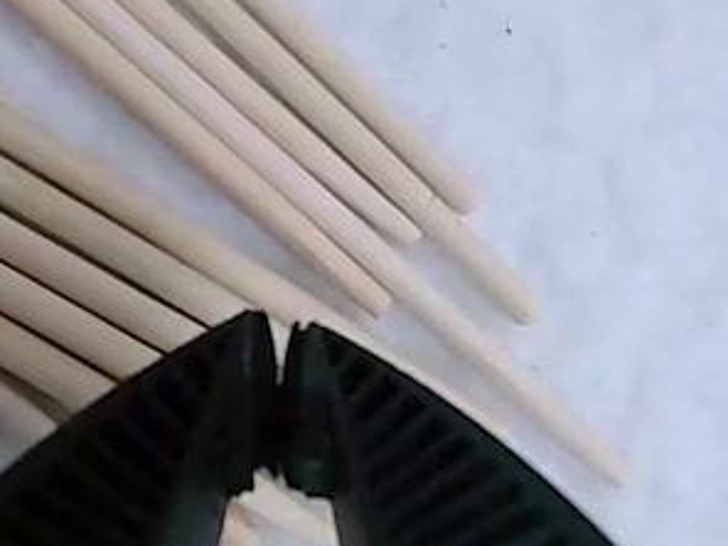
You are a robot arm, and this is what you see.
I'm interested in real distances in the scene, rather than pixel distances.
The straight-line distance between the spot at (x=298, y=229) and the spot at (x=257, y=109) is 2cm.
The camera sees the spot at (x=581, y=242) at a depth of 19cm.
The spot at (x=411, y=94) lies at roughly 18cm from the camera.
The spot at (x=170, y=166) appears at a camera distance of 17cm.
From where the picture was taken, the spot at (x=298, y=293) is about 16cm away.
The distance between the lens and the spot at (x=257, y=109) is 17cm.
